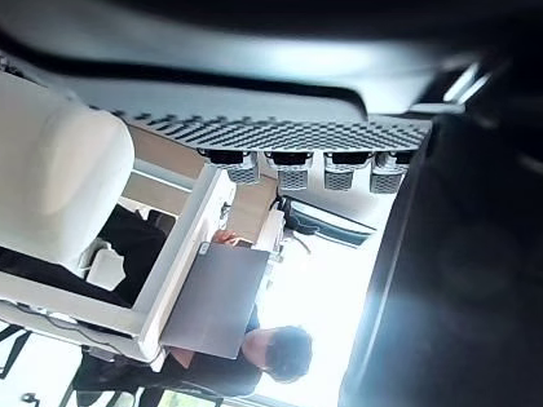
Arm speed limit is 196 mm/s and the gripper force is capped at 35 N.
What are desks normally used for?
They give people a flat surface to work on.
From the camera, how far is the desk at 180,251, in centimeters? Tell me briefly.
Depth: 84.4 cm.
Could you check which is nearer to the camera, the surface at 242,116 or the surface at 20,235? Tell me briefly.
The surface at 242,116, it seems.
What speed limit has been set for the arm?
The arm's speed limit is 196 mm/s.
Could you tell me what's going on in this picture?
It's a tilted view of a bright indoor workspace, with a dark-haired person by a flat grey panel, white furniture and framework, a row of small grey mesh-like containers, and blurry dark parts close to the camera.
Less than 4 cm between the lens and the surface at 198,124? Return a boolean.
False
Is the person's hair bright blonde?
No, it's dark.
